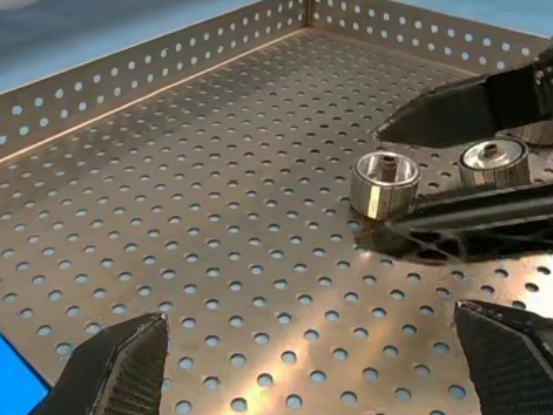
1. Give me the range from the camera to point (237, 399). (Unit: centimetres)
21.3
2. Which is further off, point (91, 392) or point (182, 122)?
point (182, 122)
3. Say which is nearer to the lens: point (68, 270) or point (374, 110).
point (68, 270)
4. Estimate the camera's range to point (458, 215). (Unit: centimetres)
23.0
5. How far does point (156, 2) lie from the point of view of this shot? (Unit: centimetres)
56.7
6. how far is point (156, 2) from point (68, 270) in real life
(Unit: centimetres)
38.3
